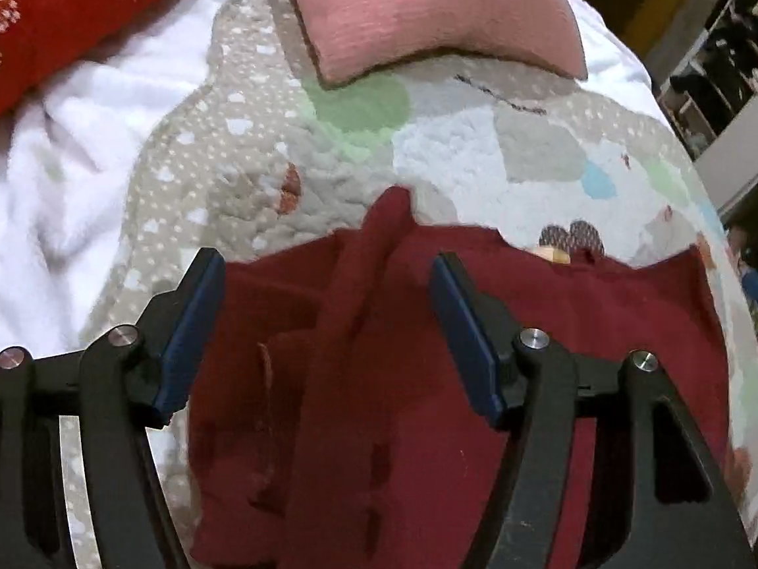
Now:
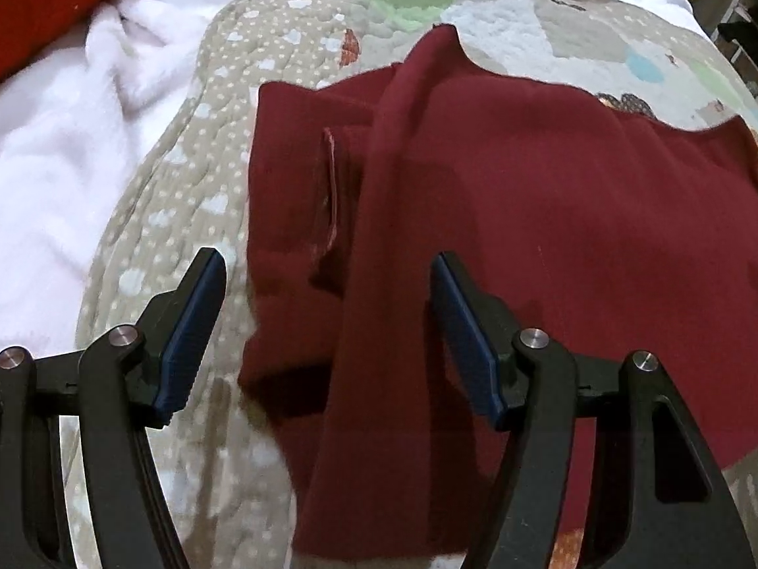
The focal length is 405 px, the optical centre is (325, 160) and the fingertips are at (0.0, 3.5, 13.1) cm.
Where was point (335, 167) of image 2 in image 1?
[272, 399]
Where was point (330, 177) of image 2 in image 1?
[264, 406]
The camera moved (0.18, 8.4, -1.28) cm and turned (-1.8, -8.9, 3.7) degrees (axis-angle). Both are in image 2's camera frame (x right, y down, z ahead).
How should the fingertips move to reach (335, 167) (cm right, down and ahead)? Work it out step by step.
Match in image 1: (272, 399)
Lens distortion: too large to triangulate
Depth by eye ≈ 15.3 cm
Right of the camera = (x − centre x) × depth ÷ focal length = (335 − 325) × 15.3 ÷ 405 = 0.4 cm
Down from the camera = (y − centre y) × depth ÷ focal length = (167 − 160) × 15.3 ÷ 405 = 0.3 cm
From the fingertips = (right, down, depth) − fingertips = (0.4, 0.3, 15.3) − (0.0, 3.5, 13.1) = (0.4, -3.2, 2.2) cm
Is that point where the fingertips would close? no
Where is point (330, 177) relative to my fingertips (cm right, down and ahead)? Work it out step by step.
Match in image 1: (264, 406)
Lens distortion: too large to triangulate
Depth by eye ≈ 15.2 cm
Right of the camera = (x − centre x) × depth ÷ focal length = (330 − 325) × 15.2 ÷ 405 = 0.2 cm
Down from the camera = (y − centre y) × depth ÷ focal length = (177 − 160) × 15.2 ÷ 405 = 0.6 cm
From the fingertips = (right, down, depth) − fingertips = (0.2, 0.6, 15.2) − (0.0, 3.5, 13.1) = (0.2, -2.9, 2.1) cm
Is that point where the fingertips would close? no
